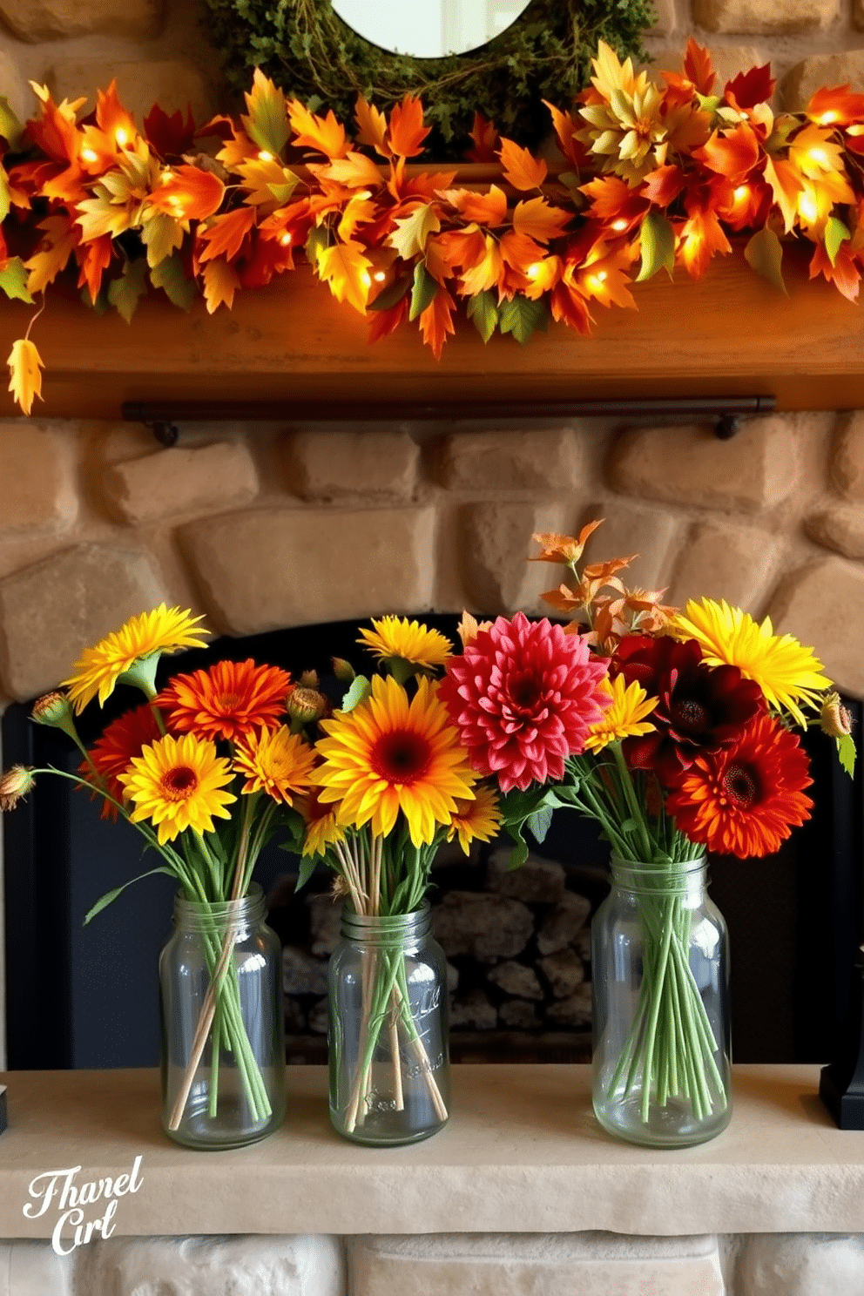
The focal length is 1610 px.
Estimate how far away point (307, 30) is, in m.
1.200
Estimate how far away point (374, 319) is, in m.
1.141
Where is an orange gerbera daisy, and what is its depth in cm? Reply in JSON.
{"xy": [745, 792], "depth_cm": 99.5}
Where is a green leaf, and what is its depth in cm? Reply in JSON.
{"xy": [118, 889], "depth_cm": 103.5}
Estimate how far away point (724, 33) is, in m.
1.291
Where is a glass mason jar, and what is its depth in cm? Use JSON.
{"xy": [661, 1007], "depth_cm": 104.1}
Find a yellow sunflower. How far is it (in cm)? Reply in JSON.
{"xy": [394, 762], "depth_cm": 100.8}
